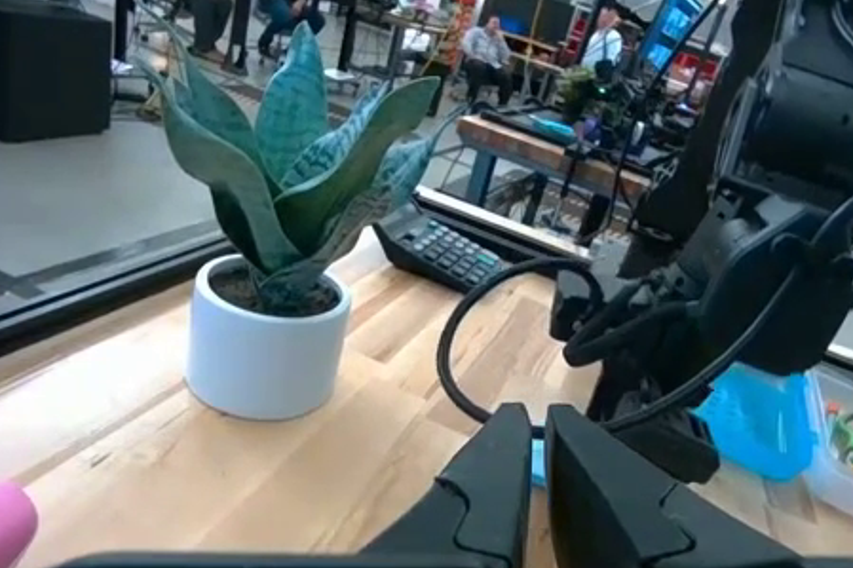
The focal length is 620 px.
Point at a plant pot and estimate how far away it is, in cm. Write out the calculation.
Pixel: (265, 358)
Edge pixels: (190, 326), (339, 357)
Size in pixels = sqrt((339 - 190)^2 + (357 - 326)^2) = 152 px
Real size ≈ 9.3 cm
Distance from the camera = focal length * real size / size in pixels = 620 * 9.3 / 152 = 37.9 cm
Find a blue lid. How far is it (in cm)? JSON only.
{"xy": [755, 411], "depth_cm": 59.1}
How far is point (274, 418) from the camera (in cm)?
39.6
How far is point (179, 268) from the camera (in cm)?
50.8
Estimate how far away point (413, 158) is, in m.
0.392
